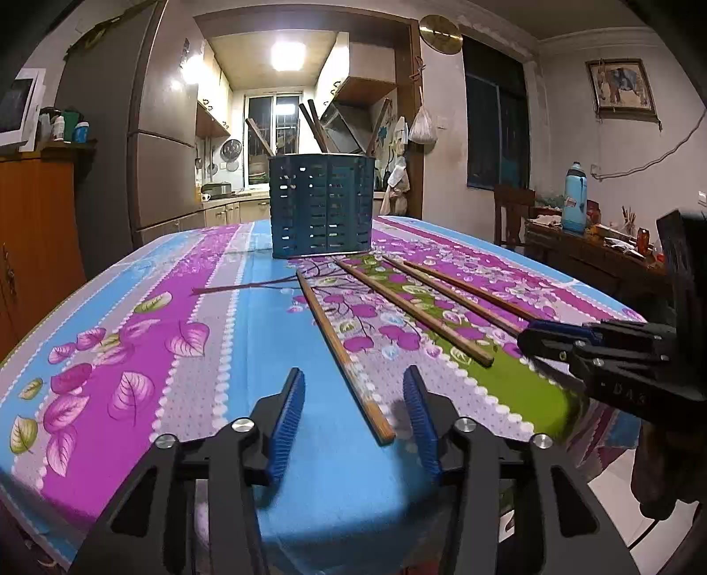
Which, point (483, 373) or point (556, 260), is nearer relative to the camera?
point (483, 373)

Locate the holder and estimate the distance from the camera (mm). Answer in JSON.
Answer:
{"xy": [320, 205], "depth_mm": 341}

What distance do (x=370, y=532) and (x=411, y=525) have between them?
0.014 m

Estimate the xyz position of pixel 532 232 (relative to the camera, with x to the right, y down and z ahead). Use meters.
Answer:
(0.793, -0.301, 0.982)

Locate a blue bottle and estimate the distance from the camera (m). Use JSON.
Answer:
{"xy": [574, 199], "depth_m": 0.904}

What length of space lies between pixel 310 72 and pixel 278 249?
3.315 meters

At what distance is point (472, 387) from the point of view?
0.441 ft

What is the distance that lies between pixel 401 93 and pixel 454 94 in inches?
14.70

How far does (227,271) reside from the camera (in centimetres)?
31.2

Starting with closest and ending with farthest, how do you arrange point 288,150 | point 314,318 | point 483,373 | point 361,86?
point 483,373 < point 314,318 < point 361,86 < point 288,150

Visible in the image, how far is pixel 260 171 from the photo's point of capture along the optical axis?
3.243m

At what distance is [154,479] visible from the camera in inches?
1.88

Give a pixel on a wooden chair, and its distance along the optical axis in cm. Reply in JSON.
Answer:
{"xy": [512, 216], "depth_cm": 176.5}

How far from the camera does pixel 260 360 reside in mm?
155

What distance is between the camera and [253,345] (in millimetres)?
170

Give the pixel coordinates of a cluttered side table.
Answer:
(592,251)

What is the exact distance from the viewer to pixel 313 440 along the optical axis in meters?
0.105

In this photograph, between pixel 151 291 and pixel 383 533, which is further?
pixel 151 291

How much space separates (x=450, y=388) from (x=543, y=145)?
265.1cm

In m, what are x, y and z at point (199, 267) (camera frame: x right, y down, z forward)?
(-0.209, -0.046, 0.331)

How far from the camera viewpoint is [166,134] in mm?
742
